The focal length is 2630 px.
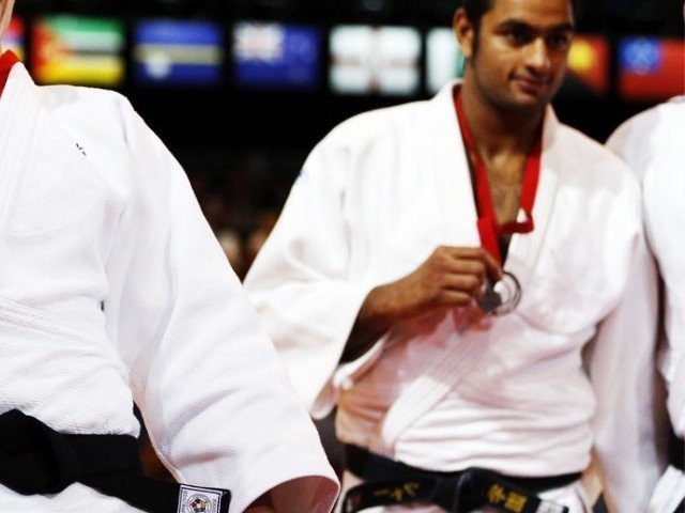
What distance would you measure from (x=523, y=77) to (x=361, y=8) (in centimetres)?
1707

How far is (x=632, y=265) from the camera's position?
19.1ft

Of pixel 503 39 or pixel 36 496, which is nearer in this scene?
pixel 36 496

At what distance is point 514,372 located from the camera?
5.57 metres

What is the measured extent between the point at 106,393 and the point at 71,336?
10 centimetres

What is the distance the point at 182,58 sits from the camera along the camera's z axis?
22.4m

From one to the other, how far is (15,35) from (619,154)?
15434 mm

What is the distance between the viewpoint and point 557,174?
19.4 ft

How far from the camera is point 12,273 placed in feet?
11.7

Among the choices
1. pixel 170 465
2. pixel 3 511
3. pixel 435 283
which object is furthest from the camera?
pixel 435 283

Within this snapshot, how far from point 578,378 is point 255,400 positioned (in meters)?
2.01

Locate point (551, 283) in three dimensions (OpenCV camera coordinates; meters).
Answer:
(0.45, 0.06, 5.67)

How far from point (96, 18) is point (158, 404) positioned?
18.2 meters

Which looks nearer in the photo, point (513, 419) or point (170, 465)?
point (170, 465)

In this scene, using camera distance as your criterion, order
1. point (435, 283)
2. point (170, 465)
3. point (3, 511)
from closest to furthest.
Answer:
point (3, 511)
point (170, 465)
point (435, 283)

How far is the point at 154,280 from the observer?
13.0 feet

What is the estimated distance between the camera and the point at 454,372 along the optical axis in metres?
5.55

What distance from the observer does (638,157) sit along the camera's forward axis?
239 inches

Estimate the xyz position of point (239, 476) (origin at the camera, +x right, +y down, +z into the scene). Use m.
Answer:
(-0.15, 0.31, 3.76)

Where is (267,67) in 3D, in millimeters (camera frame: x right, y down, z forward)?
(-647, -1620, 22562)

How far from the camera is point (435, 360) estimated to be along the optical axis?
5574mm

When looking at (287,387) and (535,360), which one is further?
(535,360)

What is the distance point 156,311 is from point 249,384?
7.5 inches
